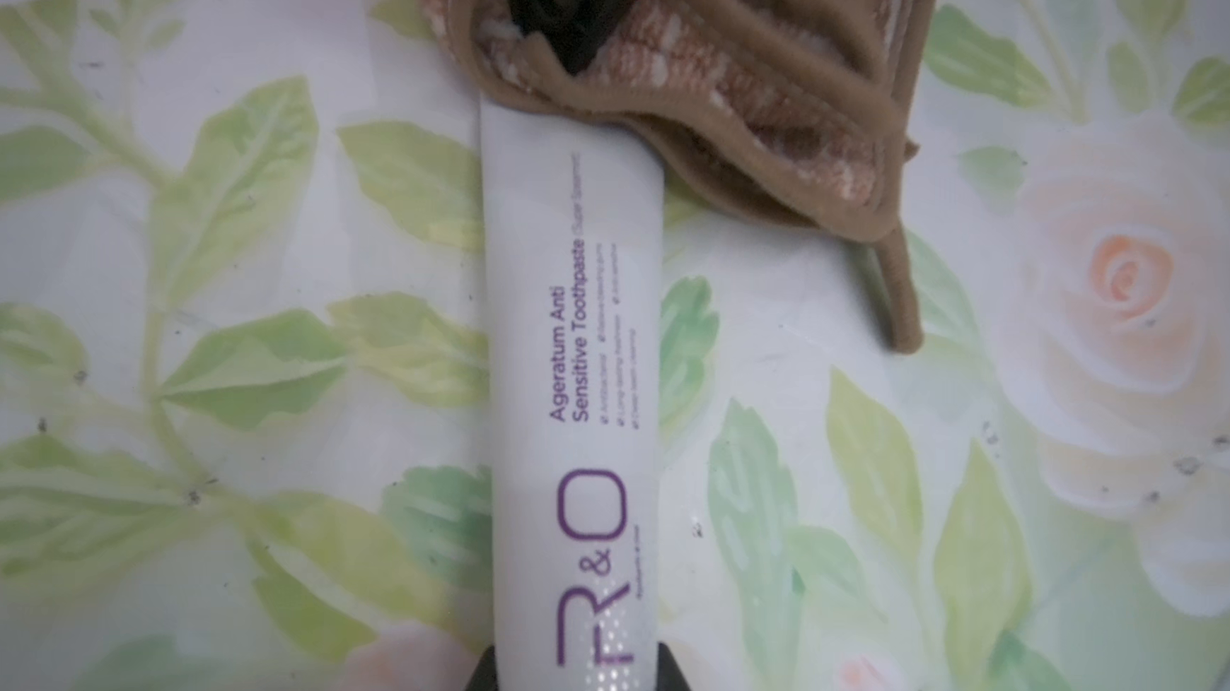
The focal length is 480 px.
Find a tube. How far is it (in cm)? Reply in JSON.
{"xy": [569, 177], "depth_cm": 10.4}
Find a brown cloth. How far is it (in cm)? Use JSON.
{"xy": [762, 89], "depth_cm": 10.0}
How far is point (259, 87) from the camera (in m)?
0.109
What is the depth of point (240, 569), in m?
0.093
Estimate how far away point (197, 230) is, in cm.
10.2
